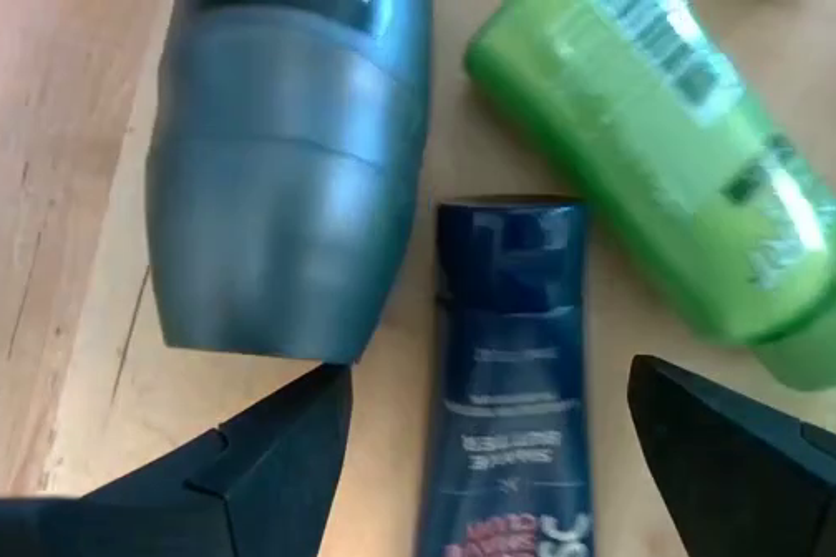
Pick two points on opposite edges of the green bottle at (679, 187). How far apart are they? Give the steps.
Actual size ≈ 3.4 cm
Endpoints: (623, 238), (766, 111)
Apparent size = √((766 - 623)² + (238 - 111)²) = 191 px
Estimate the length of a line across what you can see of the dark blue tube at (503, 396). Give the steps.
Actual size ≈ 2.9 cm
Endpoints: (437, 396), (584, 396)
Apparent size = 584 - 437 = 147 px
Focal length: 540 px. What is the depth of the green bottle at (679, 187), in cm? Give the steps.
Depth = focal length × actual size / apparent size = 540 × 3.4 / 191 = 9.6 cm
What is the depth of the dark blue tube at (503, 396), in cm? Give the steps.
Depth = focal length × actual size / apparent size = 540 × 2.9 / 147 = 10.7 cm
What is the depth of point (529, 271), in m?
0.098
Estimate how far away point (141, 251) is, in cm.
11.9
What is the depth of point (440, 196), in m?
0.121
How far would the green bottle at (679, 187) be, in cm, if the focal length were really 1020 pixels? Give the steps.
Depth = focal length × actual size / apparent size = 1020 × 3.4 / 191 = 18.2 cm
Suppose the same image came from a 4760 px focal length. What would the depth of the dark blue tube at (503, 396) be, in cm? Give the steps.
Depth = focal length × actual size / apparent size = 4760 × 2.9 / 147 = 93.9 cm
